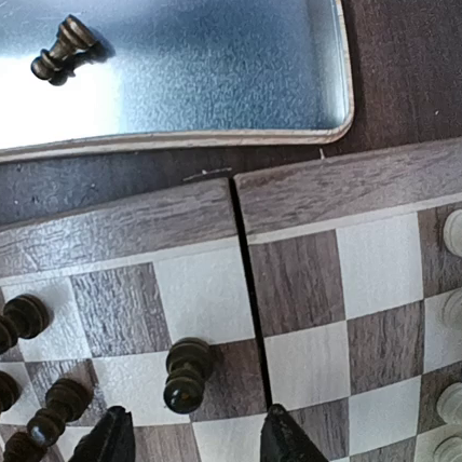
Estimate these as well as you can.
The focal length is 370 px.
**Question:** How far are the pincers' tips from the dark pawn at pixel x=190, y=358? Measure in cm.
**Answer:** It measures 2.0 cm.

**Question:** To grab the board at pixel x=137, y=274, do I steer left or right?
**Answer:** My answer: left.

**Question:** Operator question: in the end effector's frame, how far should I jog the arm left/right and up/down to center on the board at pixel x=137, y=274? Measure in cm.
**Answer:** Shift 1.8 cm left and 2.7 cm up.

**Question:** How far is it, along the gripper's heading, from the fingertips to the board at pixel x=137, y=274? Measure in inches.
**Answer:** Around 1.4 in forward.

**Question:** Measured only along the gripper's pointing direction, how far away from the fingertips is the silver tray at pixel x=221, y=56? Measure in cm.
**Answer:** The silver tray at pixel x=221, y=56: 8.0 cm.

